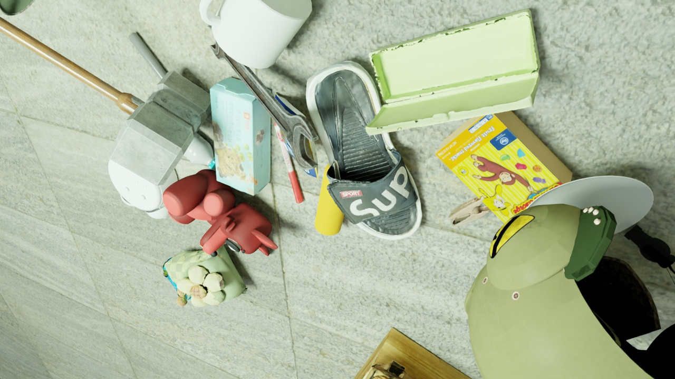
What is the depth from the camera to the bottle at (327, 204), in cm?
72.2
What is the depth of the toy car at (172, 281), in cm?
107.0
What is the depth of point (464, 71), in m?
0.488
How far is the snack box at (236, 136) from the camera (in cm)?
74.5
